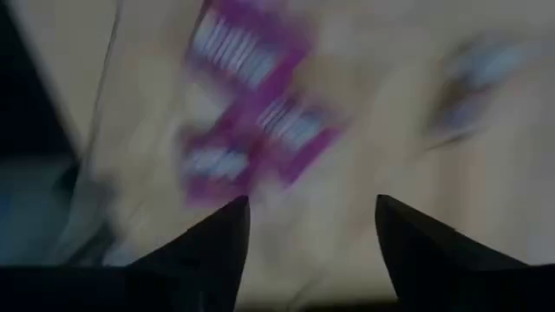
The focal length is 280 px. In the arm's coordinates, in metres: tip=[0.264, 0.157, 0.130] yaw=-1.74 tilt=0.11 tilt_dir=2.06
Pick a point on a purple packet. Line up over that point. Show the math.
Purple packet: at (247, 48)
Where the gripper would land: (307, 113)
Error right in the picture ≈ -0.047 m
Error up in the picture ≈ 0.049 m
Picture right, in the arm's axes = (cos(yaw), sin(yaw)) = (cos(-1.74), sin(-1.74)) = (-0.168, -0.986)
Picture up, in the arm's axes = (-sin(yaw), cos(yaw)) = (0.986, -0.168)
Move = error right · picture right + error up · picture up = -0.047 · (-0.168, -0.986) + 0.049 · (0.986, -0.168) = (0.056, 0.038) m
Target = tip + move = (0.264, 0.157) + (0.056, 0.038) = (0.320, 0.195) m
Length of the move = √(0.056² + 0.038²) = 0.068 m
Already lined up (within 0.02 m)? 0.068 ≥ 0.02, so no
